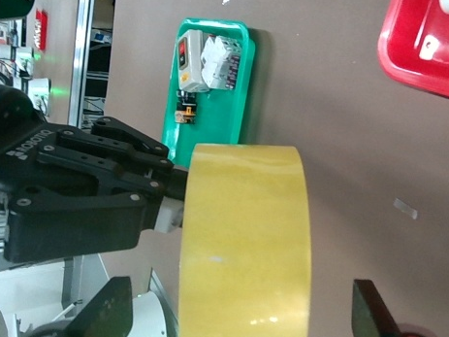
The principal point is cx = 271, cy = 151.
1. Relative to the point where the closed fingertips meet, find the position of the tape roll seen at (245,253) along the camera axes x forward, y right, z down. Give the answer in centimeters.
(-1.8, 0.1, -2.0)
